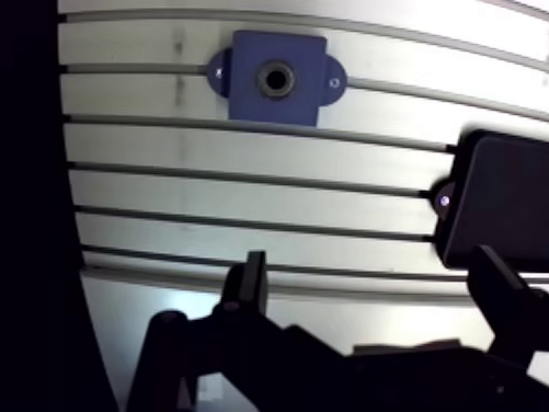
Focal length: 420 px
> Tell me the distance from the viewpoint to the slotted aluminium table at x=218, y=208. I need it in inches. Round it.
16 inches
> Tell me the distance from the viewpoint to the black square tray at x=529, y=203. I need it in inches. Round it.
15 inches
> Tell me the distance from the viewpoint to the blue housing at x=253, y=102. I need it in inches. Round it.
13 inches
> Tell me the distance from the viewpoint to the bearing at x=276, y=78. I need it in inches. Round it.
13 inches
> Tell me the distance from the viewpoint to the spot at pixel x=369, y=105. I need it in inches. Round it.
14 inches
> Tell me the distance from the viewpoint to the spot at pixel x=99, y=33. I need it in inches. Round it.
13 inches
